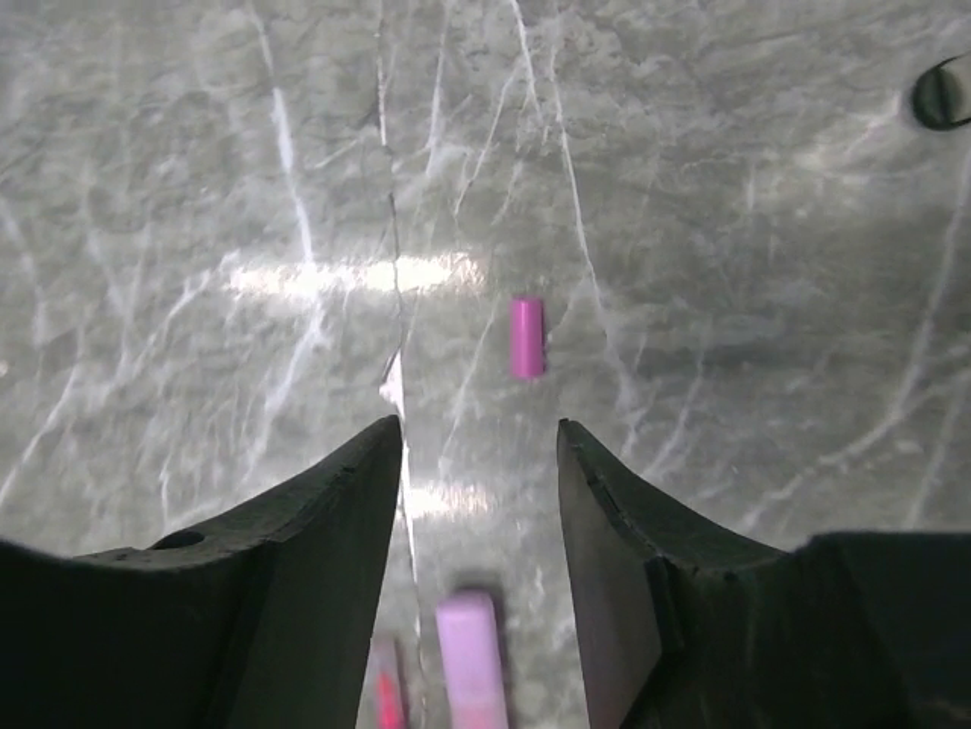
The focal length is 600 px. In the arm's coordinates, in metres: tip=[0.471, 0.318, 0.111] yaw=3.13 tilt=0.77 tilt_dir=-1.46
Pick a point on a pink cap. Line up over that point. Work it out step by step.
Pink cap: pixel (527, 365)
Spot straight below the gripper: (512, 382)
Error right in the image ≈ 0.006 m
Error up in the image ≈ 0.008 m
Image right, in the arm's axes = (cos(yaw), sin(yaw)) = (cos(3.13), sin(3.13)) = (-1.000, 0.012)
Image up, in the arm's axes = (-sin(yaw), cos(yaw)) = (-0.012, -1.000)
Move = error right · image right + error up · image up = 0.006 · (-1.000, 0.012) + 0.008 · (-0.012, -1.000) = (-0.006, -0.008) m
Goal = tip + move = (0.471, 0.318) + (-0.006, -0.008) = (0.465, 0.310) m
Distance to move = √((-0.006)² + (-0.008)²) = 0.010 m
Lined up to begin with (within 0.02 m)? 0.010 < 0.02, so yes
